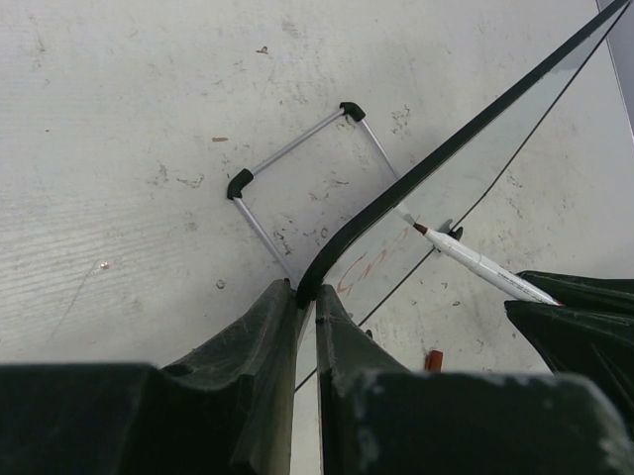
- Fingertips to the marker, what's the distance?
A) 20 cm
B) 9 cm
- B)
